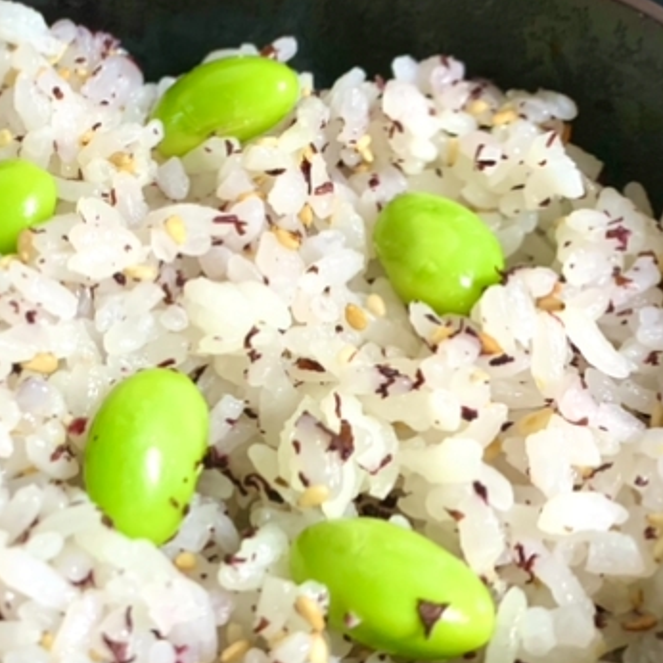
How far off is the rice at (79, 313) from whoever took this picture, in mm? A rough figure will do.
Around 201 mm.
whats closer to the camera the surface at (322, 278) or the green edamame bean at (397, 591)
I'd say the green edamame bean at (397, 591).
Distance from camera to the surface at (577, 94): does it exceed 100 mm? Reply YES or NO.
YES
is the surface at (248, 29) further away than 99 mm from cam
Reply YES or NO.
YES
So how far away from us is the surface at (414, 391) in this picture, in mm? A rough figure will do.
It's roughly 193 mm from the lens.
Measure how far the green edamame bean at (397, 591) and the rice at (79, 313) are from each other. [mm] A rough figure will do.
~43 mm
